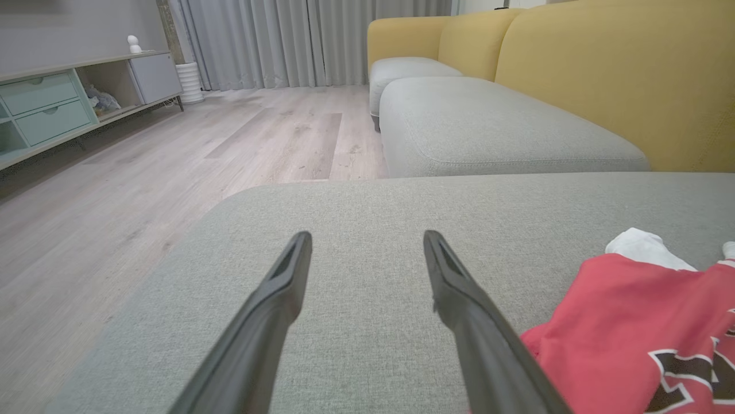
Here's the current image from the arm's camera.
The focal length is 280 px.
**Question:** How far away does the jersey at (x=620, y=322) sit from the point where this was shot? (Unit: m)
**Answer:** 0.187 meters

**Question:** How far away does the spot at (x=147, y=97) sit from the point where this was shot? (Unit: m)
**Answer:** 2.076 meters

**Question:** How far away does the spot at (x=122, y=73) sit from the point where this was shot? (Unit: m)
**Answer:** 1.919 meters

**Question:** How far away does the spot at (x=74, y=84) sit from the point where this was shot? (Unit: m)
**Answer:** 1.491 meters

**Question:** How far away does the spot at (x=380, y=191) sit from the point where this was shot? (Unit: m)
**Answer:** 0.415 meters

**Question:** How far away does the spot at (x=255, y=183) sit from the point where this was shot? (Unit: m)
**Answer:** 1.281 meters

